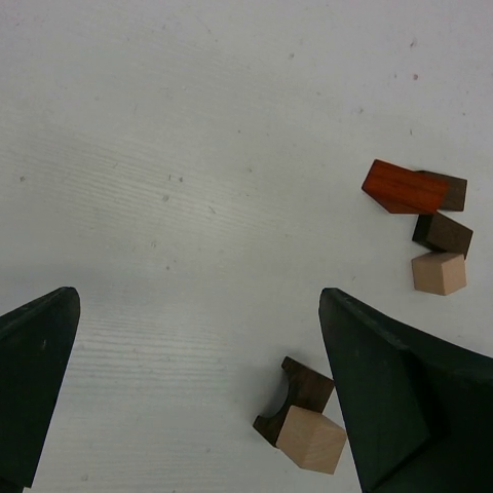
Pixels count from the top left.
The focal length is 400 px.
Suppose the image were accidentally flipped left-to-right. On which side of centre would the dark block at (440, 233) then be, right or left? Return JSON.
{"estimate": "left"}
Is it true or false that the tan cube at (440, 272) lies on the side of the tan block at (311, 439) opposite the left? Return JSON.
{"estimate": "true"}
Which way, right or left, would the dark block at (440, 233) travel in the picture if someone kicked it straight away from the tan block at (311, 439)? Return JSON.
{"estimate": "right"}
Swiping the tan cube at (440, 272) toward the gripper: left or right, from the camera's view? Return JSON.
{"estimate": "left"}
